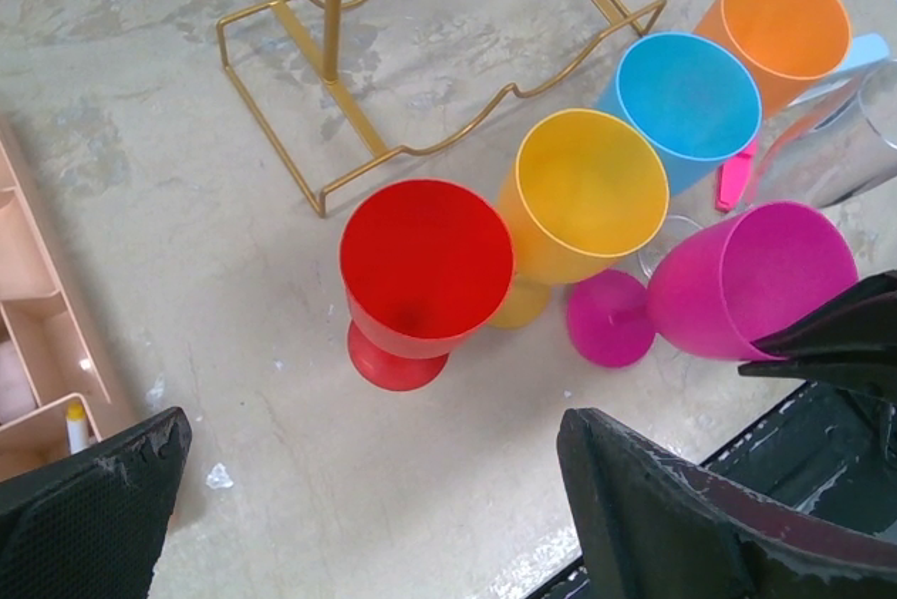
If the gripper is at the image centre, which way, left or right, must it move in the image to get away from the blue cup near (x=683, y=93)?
Left
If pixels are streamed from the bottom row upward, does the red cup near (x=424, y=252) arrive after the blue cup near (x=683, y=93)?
No
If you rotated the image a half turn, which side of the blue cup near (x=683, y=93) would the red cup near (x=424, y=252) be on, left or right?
Right
